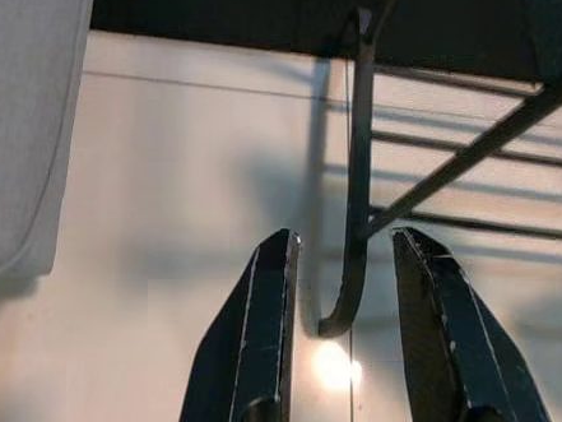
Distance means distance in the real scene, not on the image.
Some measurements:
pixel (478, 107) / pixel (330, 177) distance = 29.5 cm.
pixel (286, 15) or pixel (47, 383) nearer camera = Pixel (47, 383).
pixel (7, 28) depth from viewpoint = 38.4 cm.
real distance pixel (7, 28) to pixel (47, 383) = 41.5 cm.
